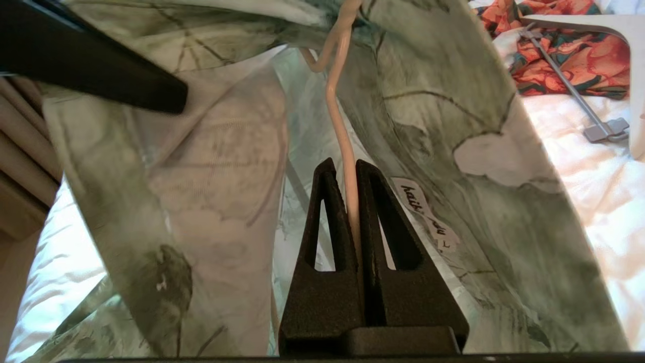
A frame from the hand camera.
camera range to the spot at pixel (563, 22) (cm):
60.6
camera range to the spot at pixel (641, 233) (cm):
34.5
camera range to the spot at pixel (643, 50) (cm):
49.7
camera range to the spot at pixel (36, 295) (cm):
45.3
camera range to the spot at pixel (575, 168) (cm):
43.1
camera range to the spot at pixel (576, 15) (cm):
59.9
